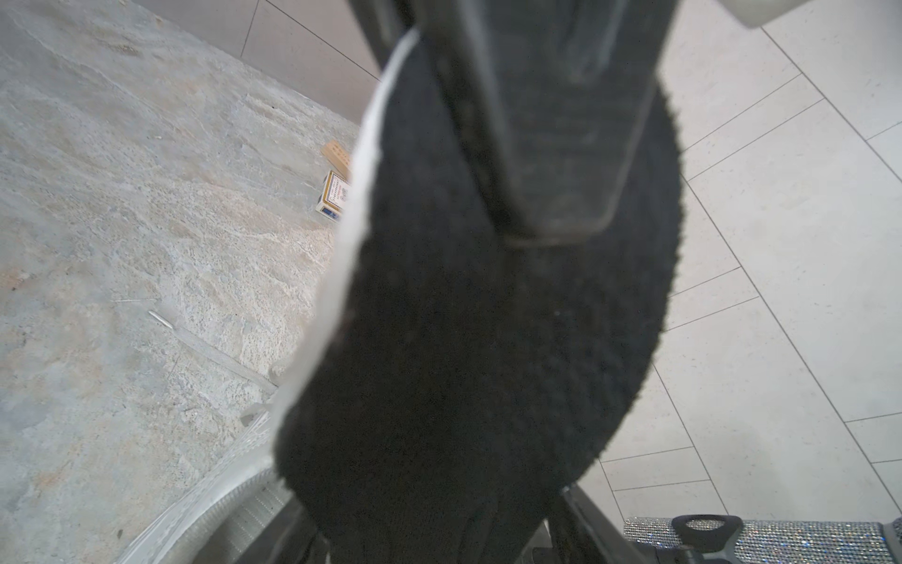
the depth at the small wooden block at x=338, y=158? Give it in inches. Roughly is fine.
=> 18
